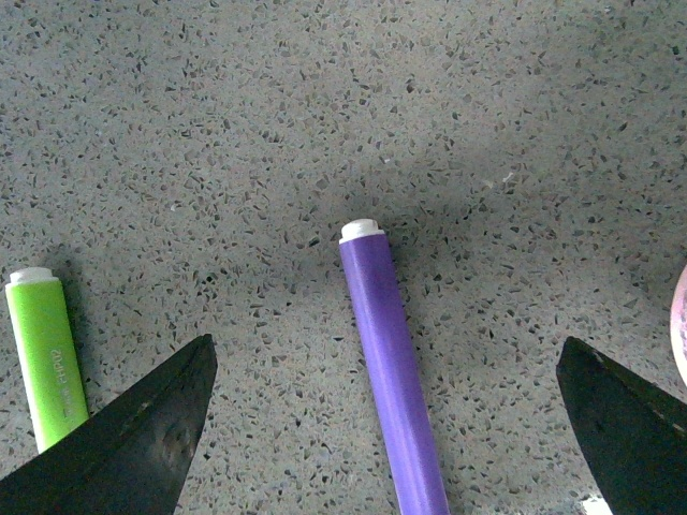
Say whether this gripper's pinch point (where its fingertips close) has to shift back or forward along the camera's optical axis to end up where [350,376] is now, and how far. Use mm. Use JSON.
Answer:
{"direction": "forward", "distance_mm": 42}

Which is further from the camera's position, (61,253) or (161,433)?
(61,253)

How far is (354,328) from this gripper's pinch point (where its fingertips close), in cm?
4.3

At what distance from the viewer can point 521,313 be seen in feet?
0.460

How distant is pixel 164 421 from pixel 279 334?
7.1 cm

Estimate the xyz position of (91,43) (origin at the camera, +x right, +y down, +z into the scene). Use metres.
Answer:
(-0.094, -0.083, 0.159)

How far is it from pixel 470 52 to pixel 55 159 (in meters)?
0.155

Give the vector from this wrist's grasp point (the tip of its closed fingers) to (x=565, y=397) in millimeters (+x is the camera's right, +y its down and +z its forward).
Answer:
(42, 10, -3)

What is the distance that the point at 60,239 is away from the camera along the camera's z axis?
6.10 inches

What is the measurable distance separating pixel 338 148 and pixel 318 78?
26 mm

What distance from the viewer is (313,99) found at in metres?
0.149

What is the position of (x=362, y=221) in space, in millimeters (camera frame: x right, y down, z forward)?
(6, -13, 135)

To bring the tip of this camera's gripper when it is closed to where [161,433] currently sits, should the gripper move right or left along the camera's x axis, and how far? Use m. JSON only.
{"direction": "left", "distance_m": 0.041}

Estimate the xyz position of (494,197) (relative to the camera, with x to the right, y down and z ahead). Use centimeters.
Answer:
(5.0, -2.2, 14.3)

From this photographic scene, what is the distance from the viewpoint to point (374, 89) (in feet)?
0.485

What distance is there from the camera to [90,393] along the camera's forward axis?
151 millimetres

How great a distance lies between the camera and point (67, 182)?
6.15 inches

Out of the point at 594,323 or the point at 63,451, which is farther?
the point at 594,323

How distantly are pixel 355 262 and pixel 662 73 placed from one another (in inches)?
4.72

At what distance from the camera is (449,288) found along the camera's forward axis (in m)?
0.143

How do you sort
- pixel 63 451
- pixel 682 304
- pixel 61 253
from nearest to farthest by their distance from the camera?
pixel 63 451, pixel 682 304, pixel 61 253

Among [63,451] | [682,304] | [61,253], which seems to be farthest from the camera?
[61,253]

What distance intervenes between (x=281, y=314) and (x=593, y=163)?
0.379 feet

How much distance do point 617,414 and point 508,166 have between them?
8.7 centimetres

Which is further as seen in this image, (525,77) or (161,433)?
(525,77)

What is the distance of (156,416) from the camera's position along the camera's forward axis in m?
0.073

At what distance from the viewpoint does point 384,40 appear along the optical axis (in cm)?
14.9
